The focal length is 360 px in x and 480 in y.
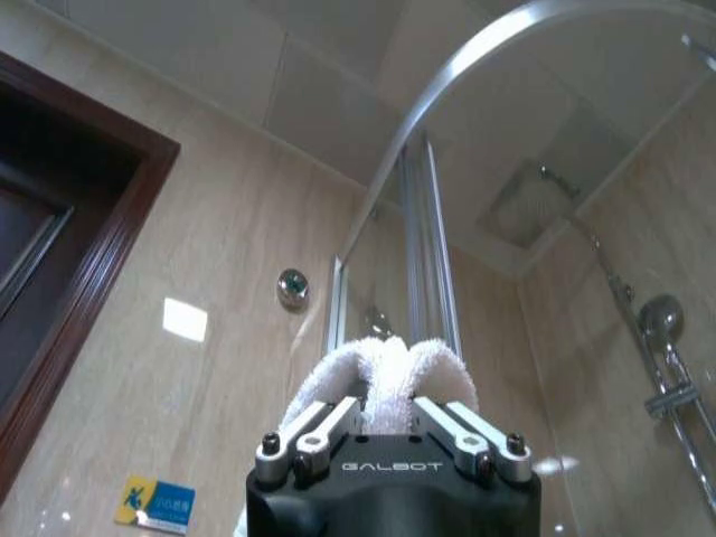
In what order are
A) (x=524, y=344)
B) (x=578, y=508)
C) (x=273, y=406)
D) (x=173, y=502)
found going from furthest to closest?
(x=524, y=344) → (x=578, y=508) → (x=273, y=406) → (x=173, y=502)

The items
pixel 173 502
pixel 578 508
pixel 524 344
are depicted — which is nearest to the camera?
pixel 173 502

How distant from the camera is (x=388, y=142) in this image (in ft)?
4.259

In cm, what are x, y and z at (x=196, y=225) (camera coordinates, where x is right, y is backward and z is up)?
(-46.0, -99.5, 9.7)

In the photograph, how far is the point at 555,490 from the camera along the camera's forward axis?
1.081 meters

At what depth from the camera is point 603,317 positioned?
1113mm

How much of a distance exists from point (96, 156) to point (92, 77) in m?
0.212

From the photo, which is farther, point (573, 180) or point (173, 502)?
point (573, 180)

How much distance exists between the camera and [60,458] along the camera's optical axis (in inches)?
25.22

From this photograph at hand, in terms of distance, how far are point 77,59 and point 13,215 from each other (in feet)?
1.346

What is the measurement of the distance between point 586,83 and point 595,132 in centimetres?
12.2

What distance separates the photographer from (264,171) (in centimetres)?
121.5

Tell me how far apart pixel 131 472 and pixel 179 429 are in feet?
0.322

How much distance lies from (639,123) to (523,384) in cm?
68.0

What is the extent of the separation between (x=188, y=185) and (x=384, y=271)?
2.003 feet

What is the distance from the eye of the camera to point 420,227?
714 mm

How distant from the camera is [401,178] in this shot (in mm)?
874

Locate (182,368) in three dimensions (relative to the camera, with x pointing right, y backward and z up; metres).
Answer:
(-0.403, -0.803, -0.161)

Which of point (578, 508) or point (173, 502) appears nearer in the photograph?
point (173, 502)

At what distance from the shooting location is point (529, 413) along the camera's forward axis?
1.176 meters

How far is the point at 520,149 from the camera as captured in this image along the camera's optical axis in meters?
1.127

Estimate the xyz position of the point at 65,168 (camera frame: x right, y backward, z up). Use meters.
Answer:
(-0.829, -0.998, 0.216)

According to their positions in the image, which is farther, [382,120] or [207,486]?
[382,120]
